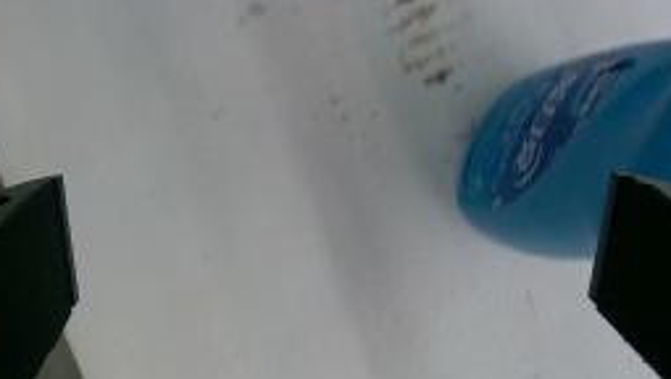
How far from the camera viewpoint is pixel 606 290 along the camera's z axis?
102mm

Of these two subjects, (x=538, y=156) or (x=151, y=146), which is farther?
(x=151, y=146)

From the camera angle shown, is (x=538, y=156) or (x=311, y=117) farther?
(x=311, y=117)

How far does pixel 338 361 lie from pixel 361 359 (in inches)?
0.50

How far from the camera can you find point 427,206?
31.2cm

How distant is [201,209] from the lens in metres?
0.302

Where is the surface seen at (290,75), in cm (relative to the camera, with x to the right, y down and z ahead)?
(-2.4, -6.1, 30.2)

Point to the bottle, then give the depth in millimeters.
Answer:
(622, 151), 175 millimeters

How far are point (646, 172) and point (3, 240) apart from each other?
15.0 centimetres

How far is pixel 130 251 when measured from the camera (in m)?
0.300

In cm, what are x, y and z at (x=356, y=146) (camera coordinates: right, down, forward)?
(1.0, -2.3, 30.7)

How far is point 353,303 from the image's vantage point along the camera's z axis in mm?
311

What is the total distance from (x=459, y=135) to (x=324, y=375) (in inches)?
5.76

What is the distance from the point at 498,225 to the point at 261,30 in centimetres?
15.4

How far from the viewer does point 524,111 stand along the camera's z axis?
0.843ft

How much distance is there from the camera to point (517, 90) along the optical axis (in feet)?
0.944

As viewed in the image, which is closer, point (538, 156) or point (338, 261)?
point (538, 156)

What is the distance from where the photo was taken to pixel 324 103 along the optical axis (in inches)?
11.98
